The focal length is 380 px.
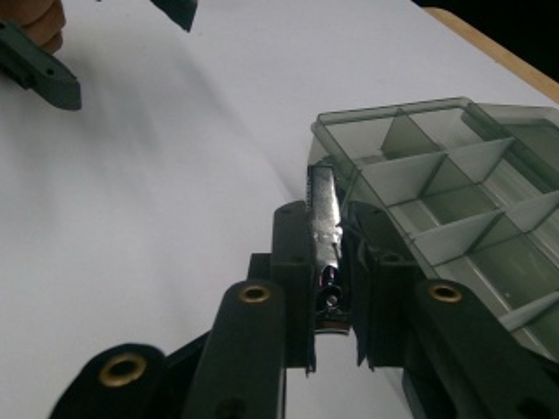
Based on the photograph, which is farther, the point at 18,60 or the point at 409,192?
the point at 409,192

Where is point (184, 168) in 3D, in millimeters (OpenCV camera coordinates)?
(-60, -26, 243)

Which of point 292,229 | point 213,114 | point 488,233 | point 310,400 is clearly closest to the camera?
point 292,229

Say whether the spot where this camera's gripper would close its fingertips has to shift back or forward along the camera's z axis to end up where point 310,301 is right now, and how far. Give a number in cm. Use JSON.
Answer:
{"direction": "back", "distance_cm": 3.6}

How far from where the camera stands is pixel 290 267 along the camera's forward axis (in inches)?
2.96

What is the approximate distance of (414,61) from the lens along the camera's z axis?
39.7cm

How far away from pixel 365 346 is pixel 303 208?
0.128 feet

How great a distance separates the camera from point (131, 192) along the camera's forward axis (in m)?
0.224

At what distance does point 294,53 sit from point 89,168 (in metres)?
0.225

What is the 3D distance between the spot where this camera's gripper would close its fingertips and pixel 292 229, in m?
0.025

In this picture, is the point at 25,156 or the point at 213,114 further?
the point at 213,114

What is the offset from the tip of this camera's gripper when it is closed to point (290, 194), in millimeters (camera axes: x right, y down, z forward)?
(-6, -16, 130)

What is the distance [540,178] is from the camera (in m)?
0.235

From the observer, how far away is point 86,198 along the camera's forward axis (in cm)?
21.7

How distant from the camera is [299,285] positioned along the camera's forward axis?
7.5cm

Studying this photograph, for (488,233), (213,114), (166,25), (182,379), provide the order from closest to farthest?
(182,379), (488,233), (213,114), (166,25)

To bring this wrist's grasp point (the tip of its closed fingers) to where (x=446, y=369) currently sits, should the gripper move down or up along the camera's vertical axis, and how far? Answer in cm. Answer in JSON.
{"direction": "down", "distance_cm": 1.7}

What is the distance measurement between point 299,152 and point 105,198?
0.128 metres

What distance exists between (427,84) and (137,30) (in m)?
0.279

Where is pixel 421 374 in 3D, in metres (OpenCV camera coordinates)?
(0.026, 0.030, 0.067)

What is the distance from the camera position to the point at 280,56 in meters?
0.359

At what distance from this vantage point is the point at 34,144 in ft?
0.782

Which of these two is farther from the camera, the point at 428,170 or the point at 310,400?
the point at 428,170

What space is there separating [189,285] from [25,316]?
70 mm

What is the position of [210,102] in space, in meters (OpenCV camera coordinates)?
(-0.052, -0.082, 0.294)

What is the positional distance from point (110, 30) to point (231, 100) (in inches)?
5.53

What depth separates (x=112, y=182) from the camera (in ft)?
0.745
